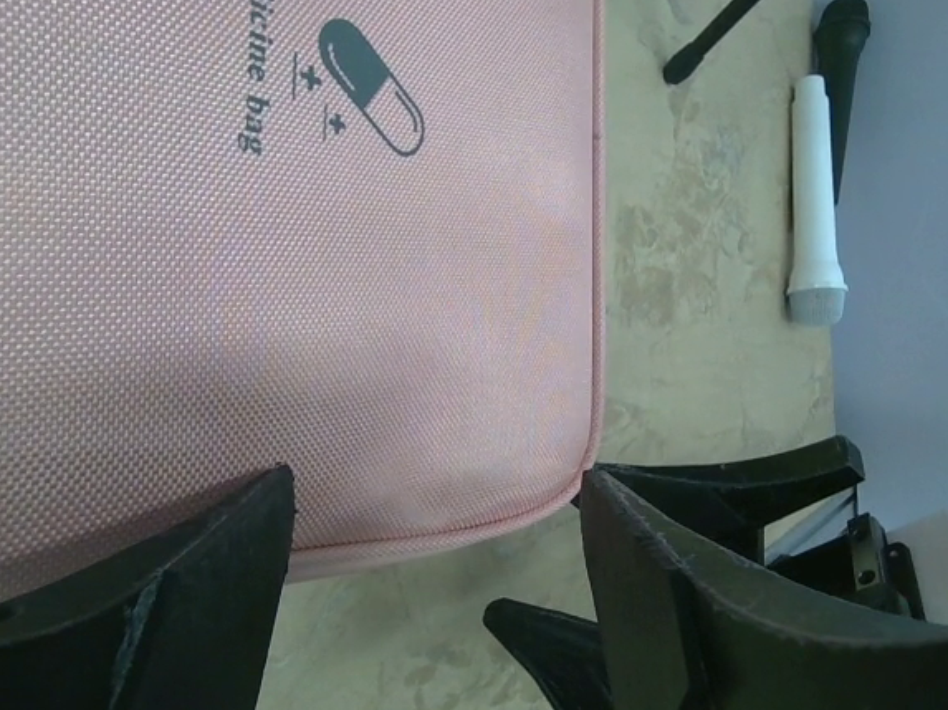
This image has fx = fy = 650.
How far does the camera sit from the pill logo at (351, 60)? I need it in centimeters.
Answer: 16.2 centimeters or so.
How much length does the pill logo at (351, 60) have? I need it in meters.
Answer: About 0.038 meters, I think.
